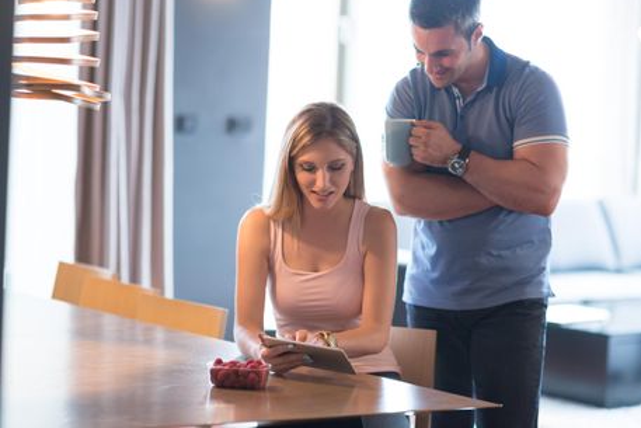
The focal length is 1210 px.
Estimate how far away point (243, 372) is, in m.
2.311
